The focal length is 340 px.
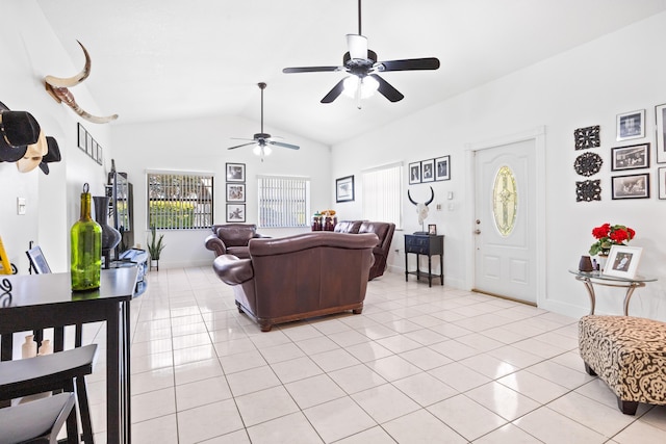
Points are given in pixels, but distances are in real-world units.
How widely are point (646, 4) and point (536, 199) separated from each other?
1973 mm

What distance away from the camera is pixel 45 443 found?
0.83 m

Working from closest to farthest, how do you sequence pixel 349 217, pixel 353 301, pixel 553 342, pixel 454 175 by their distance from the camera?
1. pixel 553 342
2. pixel 353 301
3. pixel 454 175
4. pixel 349 217

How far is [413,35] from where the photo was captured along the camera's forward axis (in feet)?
12.3

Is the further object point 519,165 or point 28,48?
point 519,165

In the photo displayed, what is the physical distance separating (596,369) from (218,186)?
23.4 feet

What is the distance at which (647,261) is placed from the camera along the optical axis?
3080mm

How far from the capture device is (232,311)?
13.2ft

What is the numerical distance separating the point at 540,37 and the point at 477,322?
10.0 feet

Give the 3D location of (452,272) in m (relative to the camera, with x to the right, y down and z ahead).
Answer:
(1.86, 0.80, 5.28)

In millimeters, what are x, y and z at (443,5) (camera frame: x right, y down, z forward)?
(1060, -2071, 3236)

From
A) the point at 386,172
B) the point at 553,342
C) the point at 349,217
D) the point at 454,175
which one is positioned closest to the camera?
the point at 553,342

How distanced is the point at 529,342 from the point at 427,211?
2.90 meters

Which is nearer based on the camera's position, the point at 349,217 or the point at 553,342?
the point at 553,342

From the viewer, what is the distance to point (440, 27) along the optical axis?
11.7ft

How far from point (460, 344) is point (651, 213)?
211 centimetres

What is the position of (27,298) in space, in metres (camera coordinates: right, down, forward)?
(-0.97, 0.25, 1.08)

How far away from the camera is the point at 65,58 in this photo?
3.46 meters

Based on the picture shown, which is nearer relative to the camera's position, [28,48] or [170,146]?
[28,48]

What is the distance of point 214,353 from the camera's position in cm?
282

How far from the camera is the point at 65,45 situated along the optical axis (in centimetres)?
339

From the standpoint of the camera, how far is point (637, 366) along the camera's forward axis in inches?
73.9

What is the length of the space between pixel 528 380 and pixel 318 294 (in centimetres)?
197
